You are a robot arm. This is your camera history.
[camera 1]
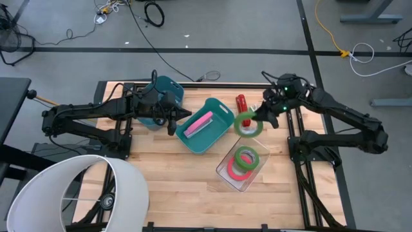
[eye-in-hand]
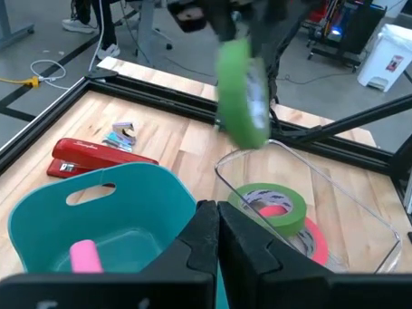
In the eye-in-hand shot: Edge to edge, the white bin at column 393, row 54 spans 1.4 feet.
